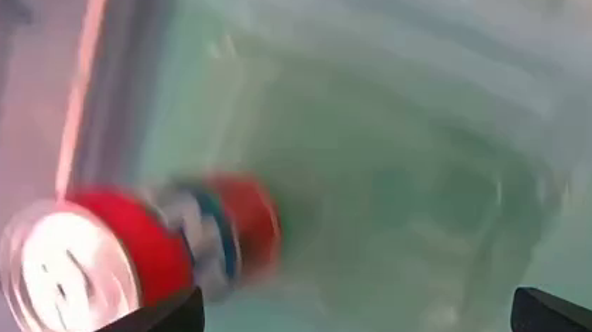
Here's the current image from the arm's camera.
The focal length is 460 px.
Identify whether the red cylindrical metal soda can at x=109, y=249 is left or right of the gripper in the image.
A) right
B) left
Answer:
B
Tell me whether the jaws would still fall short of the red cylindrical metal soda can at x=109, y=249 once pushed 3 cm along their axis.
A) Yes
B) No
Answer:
A
